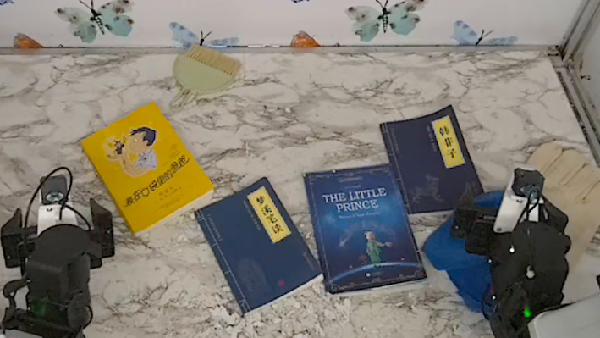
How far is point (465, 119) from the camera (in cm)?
113.1
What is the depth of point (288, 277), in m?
0.927
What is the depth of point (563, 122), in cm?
113.1
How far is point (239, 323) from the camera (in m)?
0.902
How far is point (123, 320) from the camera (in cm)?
90.3
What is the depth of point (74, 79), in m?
1.198
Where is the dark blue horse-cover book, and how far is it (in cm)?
(428, 154), 106.9 cm
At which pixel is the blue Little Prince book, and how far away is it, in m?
(365, 239), 0.968 m
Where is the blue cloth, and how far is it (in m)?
(446, 250), 0.944 m
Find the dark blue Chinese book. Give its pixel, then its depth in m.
(264, 260), 0.943 m
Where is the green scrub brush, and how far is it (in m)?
(200, 71), 1.203 m
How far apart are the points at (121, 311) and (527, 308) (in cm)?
53.2
